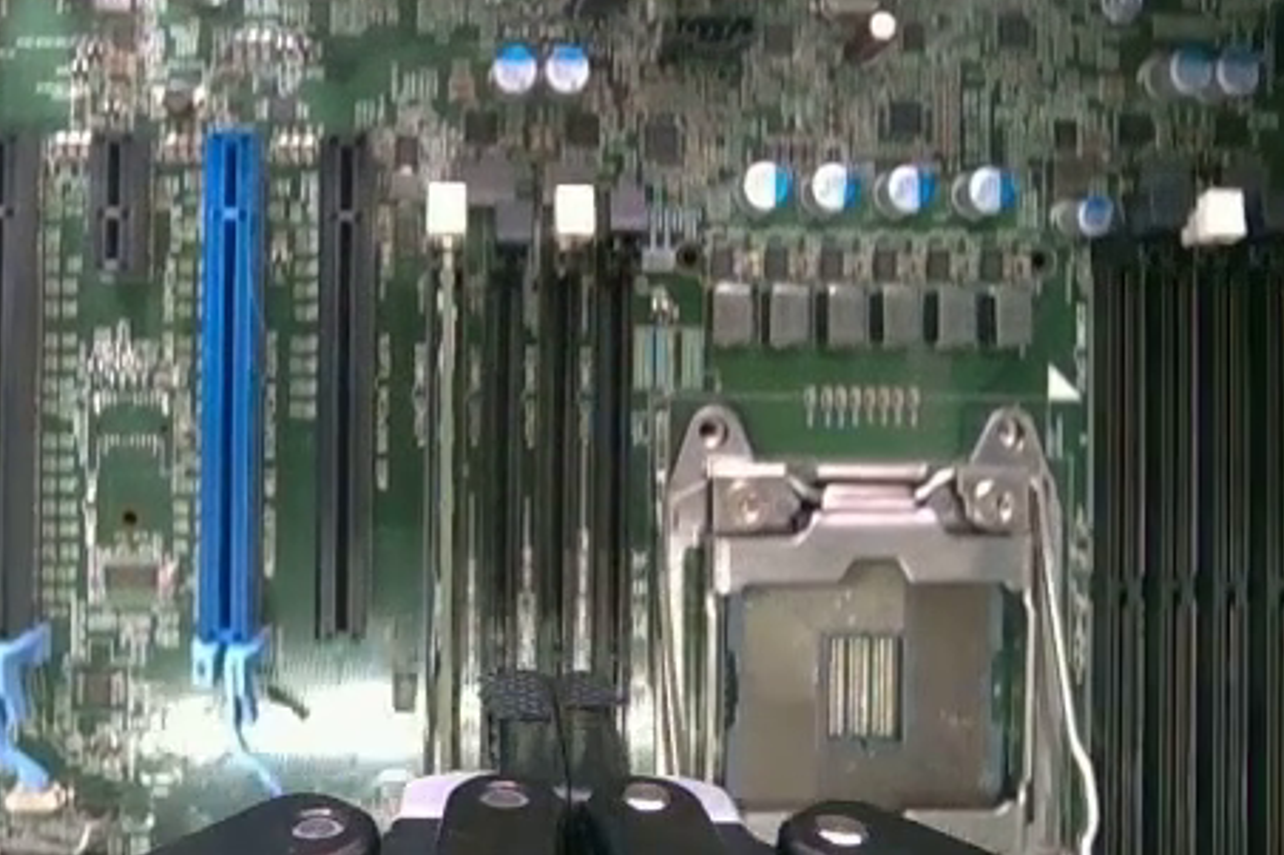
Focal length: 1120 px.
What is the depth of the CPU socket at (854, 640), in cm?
20.6
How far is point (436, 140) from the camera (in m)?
0.210
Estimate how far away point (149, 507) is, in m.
0.207
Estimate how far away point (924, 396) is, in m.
0.211
